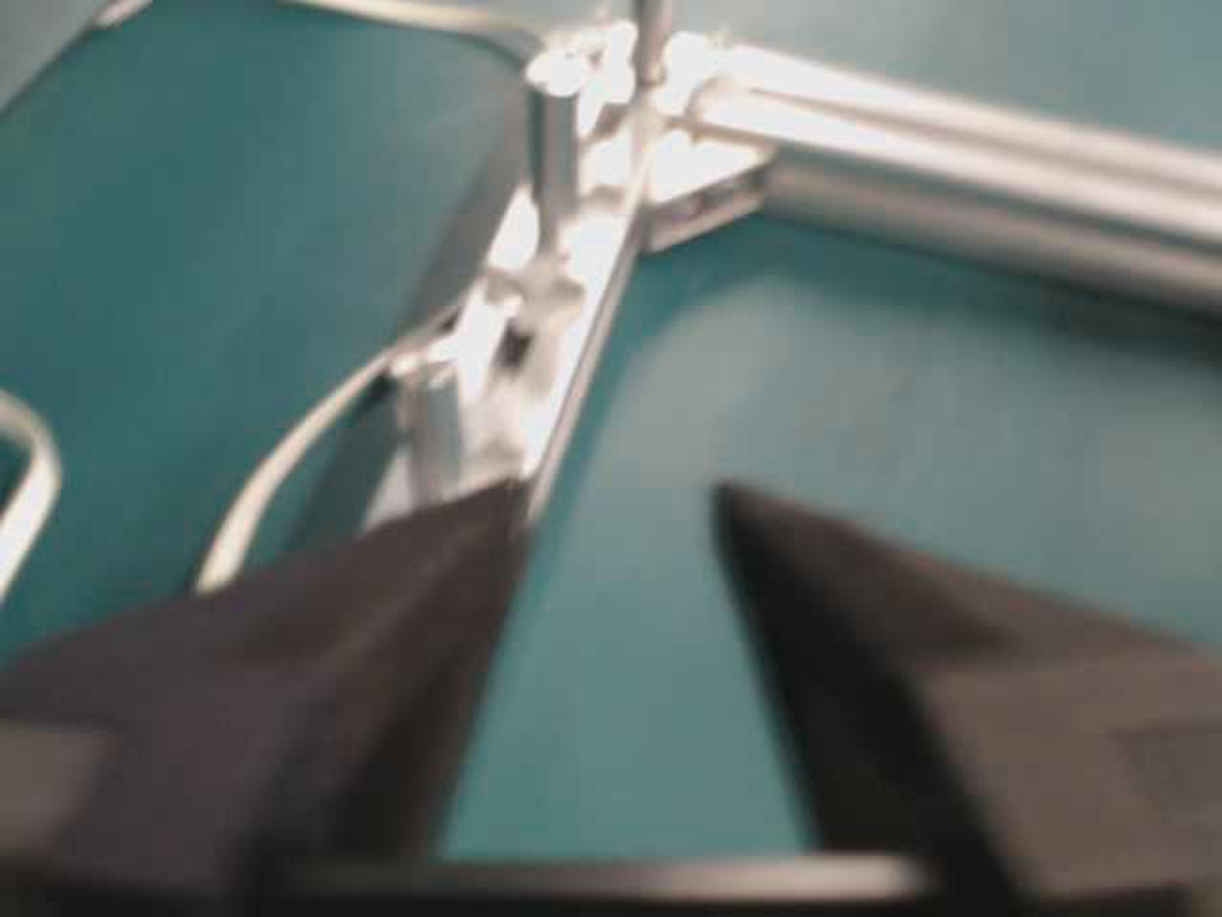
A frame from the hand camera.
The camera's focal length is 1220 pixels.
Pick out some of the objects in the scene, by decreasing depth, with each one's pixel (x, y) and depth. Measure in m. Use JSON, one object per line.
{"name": "silver metal frame", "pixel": [646, 136], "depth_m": 0.323}
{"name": "white cable", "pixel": [230, 545], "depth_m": 0.280}

